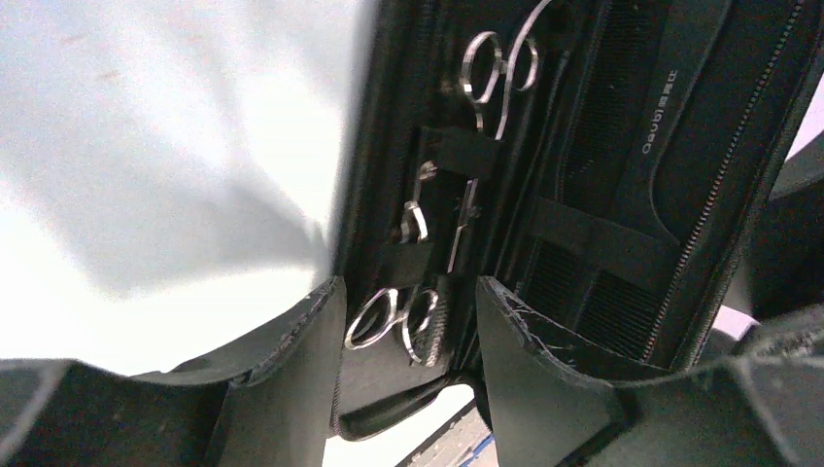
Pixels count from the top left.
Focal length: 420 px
What distance lies between the silver scissors at (504, 67) and the tips of the gripper? Reply in plain English.
The distance from the fingertips to the silver scissors at (504, 67) is 4.0 inches.
